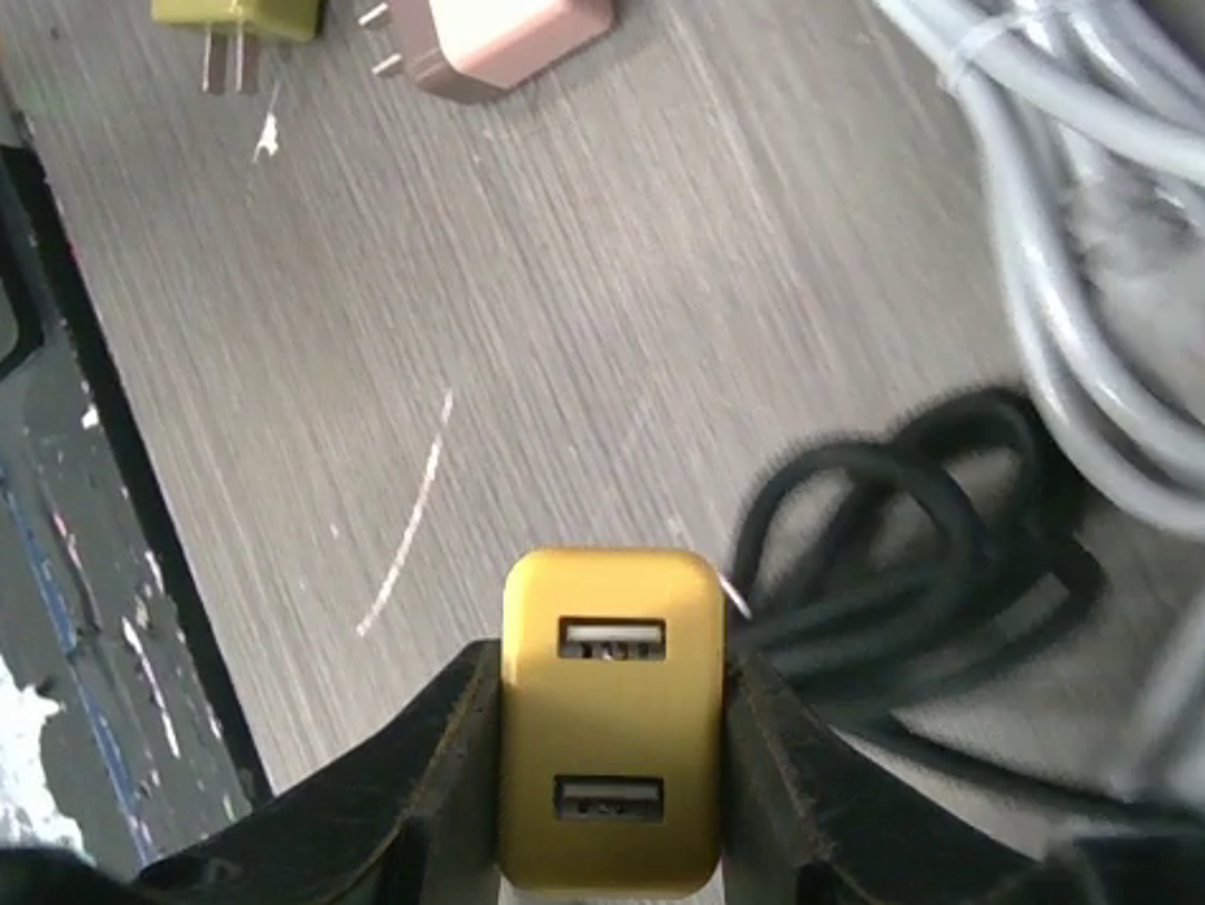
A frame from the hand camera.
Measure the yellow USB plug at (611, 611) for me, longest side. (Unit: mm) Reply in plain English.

At its longest, the yellow USB plug at (611, 611) measures roughly 39 millimetres.

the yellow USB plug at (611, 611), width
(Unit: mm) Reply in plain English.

Edge to edge, the yellow USB plug at (611, 611) spans 24 millimetres.

